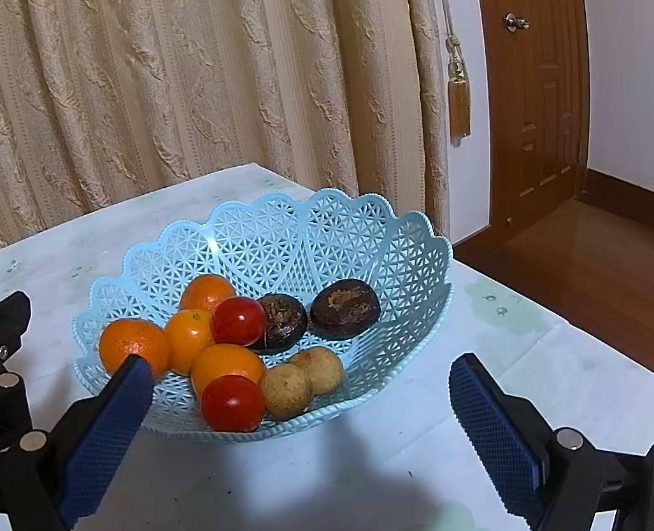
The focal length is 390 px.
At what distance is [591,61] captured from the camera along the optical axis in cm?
157.3

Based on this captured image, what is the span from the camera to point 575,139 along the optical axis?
172.5cm

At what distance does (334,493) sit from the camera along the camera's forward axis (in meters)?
0.151

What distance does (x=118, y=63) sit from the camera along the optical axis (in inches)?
23.18

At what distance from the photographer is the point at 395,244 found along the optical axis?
0.252 m

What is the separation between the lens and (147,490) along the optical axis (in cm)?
15.6

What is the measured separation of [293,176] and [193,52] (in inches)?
13.74

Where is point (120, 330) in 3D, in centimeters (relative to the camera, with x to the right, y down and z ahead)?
(-10.4, 3.4, 17.7)

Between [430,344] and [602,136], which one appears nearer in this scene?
[430,344]

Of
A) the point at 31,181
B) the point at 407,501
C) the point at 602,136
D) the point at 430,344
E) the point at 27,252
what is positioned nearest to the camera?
the point at 407,501

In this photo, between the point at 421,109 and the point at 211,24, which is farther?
the point at 421,109

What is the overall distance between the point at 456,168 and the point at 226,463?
128.5 centimetres

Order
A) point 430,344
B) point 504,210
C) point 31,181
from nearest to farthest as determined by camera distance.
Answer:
point 430,344 < point 31,181 < point 504,210

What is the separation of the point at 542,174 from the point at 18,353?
77.31 inches

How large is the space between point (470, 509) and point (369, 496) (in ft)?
0.146

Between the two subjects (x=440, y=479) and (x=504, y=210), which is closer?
(x=440, y=479)

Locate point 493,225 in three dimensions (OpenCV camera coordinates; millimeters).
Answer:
(698, -161, 1534)

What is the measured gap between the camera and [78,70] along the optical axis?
576 millimetres

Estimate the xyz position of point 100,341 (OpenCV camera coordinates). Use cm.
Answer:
(-11.6, 4.1, 17.6)

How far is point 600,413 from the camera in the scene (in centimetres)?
15.4

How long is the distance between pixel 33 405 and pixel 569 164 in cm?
226.2

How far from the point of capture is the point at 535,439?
0.231ft

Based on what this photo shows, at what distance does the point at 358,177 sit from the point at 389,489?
0.880 meters
